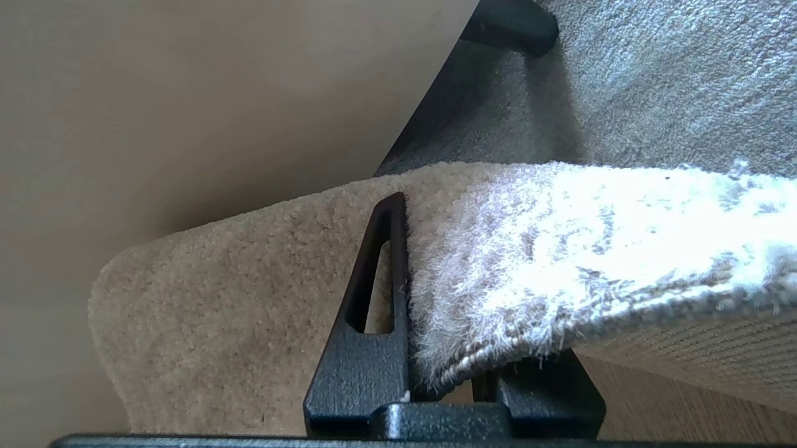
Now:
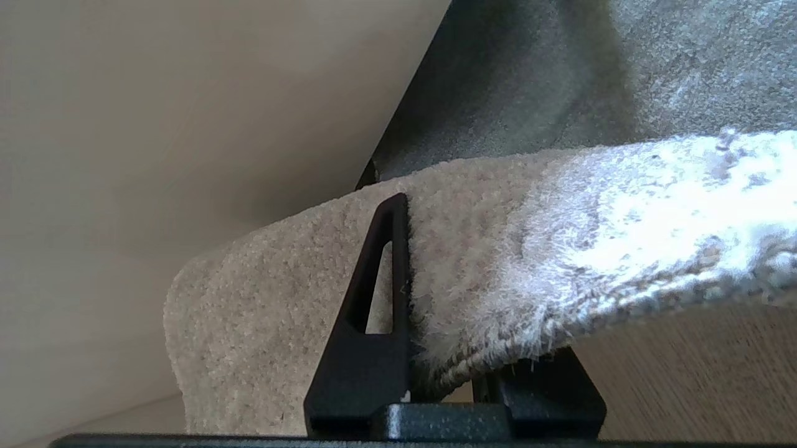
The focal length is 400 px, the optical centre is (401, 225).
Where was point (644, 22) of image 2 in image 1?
[601, 117]
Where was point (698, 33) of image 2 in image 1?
[644, 131]
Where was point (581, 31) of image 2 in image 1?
[550, 117]
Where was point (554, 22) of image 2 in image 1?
[527, 107]
